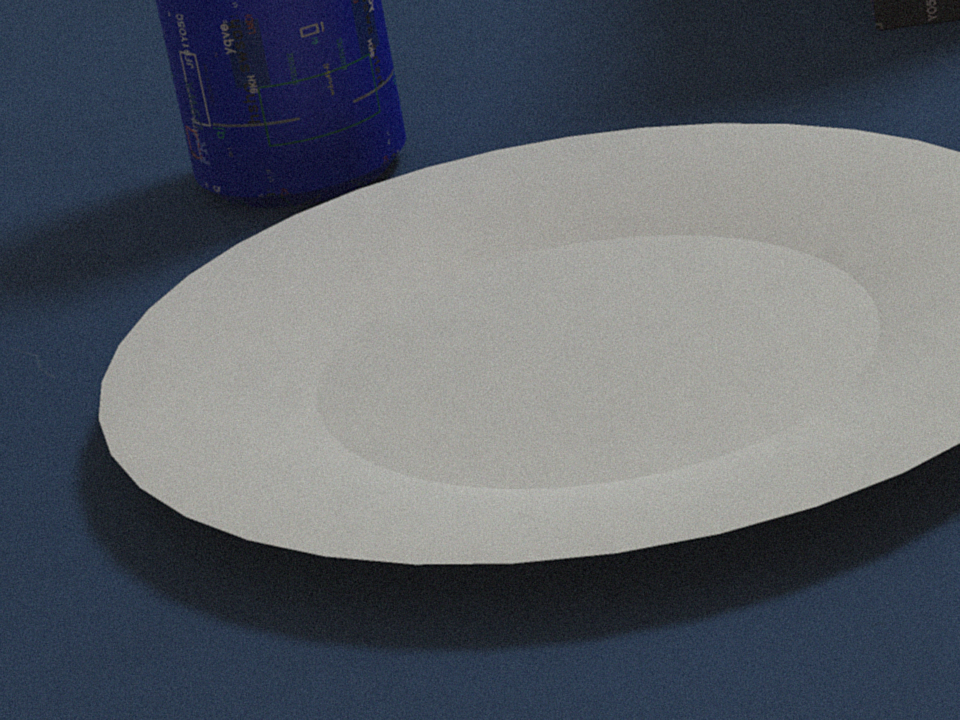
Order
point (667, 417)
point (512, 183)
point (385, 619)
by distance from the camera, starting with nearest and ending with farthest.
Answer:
point (385, 619), point (667, 417), point (512, 183)

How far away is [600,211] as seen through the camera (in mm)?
675

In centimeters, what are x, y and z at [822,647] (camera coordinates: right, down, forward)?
(6.3, 5.3, 48.8)

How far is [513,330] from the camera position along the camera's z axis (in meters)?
0.63

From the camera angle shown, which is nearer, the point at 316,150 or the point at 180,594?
the point at 180,594

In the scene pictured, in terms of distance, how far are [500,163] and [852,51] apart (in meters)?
0.13

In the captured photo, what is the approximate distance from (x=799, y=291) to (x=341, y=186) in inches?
6.33

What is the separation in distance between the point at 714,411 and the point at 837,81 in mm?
211

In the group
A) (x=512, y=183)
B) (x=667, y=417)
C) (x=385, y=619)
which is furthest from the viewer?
(x=512, y=183)

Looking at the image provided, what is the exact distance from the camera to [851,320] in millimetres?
602

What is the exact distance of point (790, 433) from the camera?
55.3cm

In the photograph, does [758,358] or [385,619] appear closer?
[385,619]

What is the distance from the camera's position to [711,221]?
0.66m

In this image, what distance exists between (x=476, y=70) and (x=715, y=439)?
0.919 ft

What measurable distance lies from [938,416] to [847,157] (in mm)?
147

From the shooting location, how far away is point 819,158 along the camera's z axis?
2.199 feet

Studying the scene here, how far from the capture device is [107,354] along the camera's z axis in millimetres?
662

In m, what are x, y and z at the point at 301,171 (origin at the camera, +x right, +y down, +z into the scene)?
(-0.049, -0.051, 0.723)

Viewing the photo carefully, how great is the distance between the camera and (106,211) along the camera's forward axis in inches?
29.69

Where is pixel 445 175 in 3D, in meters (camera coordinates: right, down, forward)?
(-0.009, -0.049, 0.698)

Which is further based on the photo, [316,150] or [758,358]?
[316,150]

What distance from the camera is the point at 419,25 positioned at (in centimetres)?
86.4
